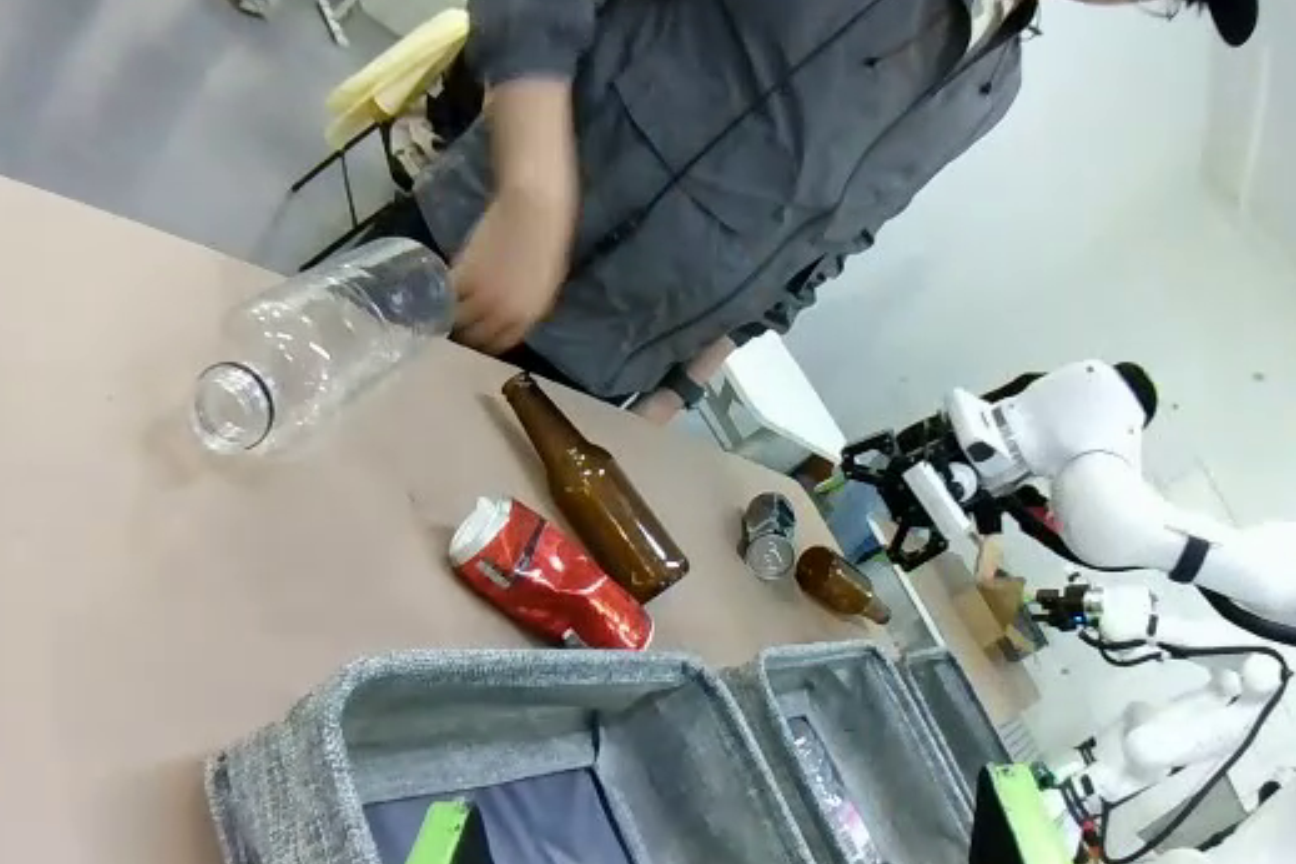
How far away does the dark can at (767,548) sit from the point where this was shot? [cm] 92.6 cm
The brown bottle at (613,520) less wide than 3 cm? Write 1 for yes and 0 for no. 0
How long is the brown bottle at (613,520) from one end to the other? [cm] 19.5 cm
